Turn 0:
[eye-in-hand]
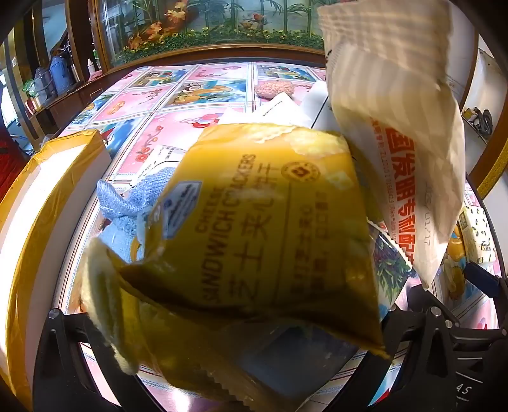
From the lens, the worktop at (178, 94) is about 27.6 centimetres away.
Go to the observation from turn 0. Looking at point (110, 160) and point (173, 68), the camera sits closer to point (110, 160).
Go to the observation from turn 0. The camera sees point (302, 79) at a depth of 33.0 centimetres.
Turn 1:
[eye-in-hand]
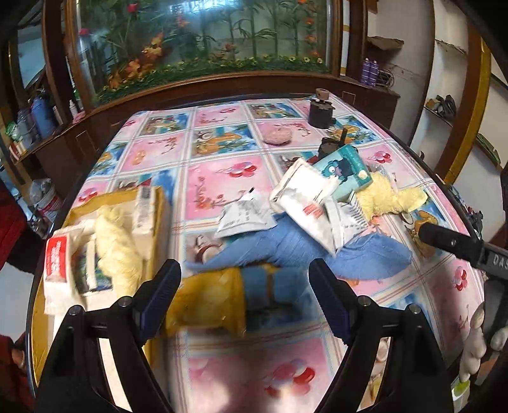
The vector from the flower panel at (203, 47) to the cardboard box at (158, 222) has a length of 125.3 centimetres.
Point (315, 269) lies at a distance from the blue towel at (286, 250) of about 7.2 centimetres.
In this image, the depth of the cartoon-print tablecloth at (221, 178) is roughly 29.7 centimetres.
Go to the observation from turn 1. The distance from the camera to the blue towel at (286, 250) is 17.3 centimetres.
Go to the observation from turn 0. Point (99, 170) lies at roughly 15.8 centimetres from the camera.
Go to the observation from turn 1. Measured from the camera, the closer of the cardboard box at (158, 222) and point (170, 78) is the cardboard box at (158, 222).
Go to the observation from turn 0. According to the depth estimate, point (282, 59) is 42.5 centimetres from the camera.
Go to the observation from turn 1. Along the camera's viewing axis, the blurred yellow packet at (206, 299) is 14.3 centimetres out.
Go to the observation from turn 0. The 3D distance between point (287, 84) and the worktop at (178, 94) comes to 17.9 centimetres.
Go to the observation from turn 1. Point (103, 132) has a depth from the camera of 105.2 centimetres.
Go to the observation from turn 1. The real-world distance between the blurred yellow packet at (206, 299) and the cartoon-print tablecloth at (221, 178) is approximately 19.5 centimetres.
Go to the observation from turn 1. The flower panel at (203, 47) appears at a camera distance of 89.9 centimetres.
